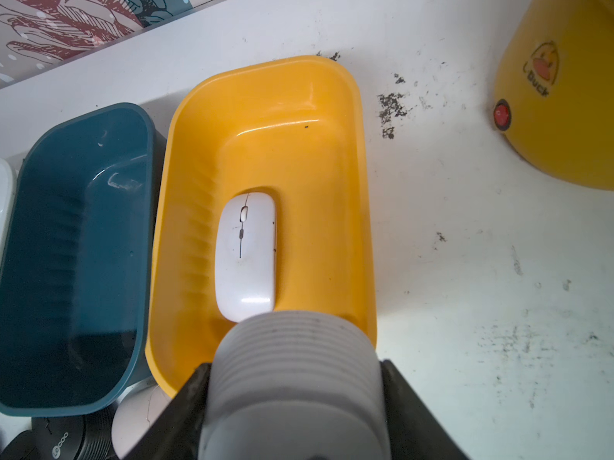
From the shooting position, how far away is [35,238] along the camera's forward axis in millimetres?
248

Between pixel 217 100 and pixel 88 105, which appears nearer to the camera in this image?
pixel 217 100

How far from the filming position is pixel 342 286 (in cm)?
22.3

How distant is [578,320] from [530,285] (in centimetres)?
3.3

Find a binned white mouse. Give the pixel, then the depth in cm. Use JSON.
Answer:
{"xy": [245, 255], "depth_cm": 21.9}

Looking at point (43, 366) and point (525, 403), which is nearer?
point (525, 403)

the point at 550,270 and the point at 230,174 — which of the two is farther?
the point at 230,174

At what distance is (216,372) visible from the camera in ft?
0.253

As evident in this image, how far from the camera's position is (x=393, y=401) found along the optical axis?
0.262 feet

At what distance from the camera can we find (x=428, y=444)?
6.3cm

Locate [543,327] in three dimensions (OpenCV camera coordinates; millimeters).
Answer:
(170, 66, 196)

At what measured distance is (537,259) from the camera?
0.206 metres

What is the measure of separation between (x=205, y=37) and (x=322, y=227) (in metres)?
0.293

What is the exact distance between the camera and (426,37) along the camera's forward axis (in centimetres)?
26.7

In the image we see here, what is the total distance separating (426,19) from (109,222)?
0.403 meters

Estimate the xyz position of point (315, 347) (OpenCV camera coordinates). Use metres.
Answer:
(0.002, 0.031, 0.074)

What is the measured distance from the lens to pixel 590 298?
7.67 inches

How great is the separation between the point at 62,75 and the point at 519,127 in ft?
1.912
